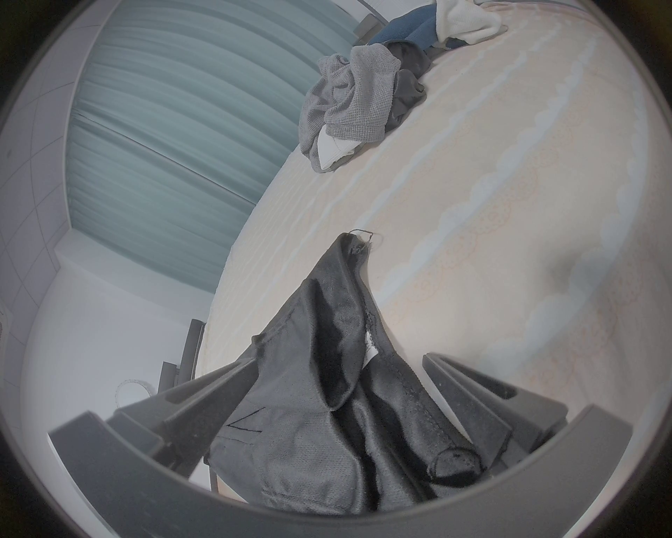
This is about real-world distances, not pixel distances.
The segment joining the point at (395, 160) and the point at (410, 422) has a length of 0.217 metres.
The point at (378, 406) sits 0.088 metres from the camera.
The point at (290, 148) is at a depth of 1.263 metres.
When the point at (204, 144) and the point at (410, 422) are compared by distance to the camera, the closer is the point at (410, 422).
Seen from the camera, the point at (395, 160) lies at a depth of 0.169 metres.
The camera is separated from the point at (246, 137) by 1.129 metres.
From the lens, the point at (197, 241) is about 1.703 metres away.
